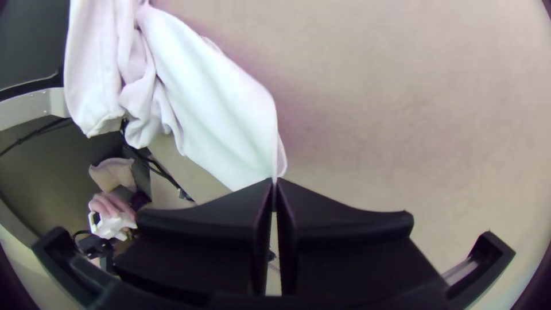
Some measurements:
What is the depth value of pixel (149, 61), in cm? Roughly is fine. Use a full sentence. Relative to the camera, pixel (149, 61) sits at a depth of 18 centimetres.
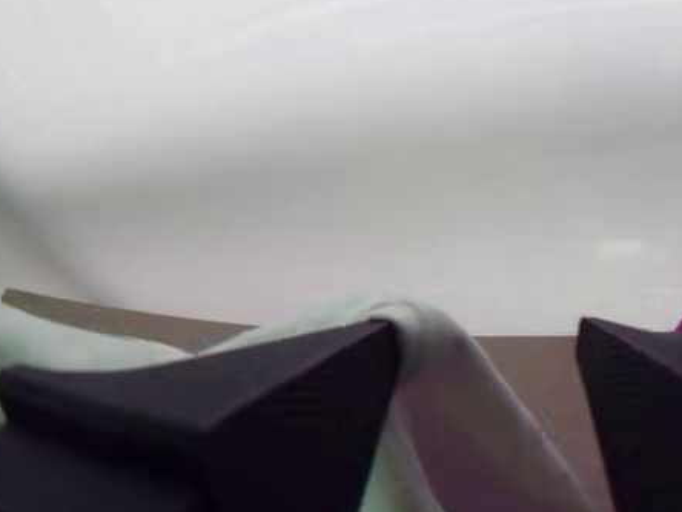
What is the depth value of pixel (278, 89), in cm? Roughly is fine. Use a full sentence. Relative to the camera, pixel (278, 89) sits at a depth of 34 centimetres.
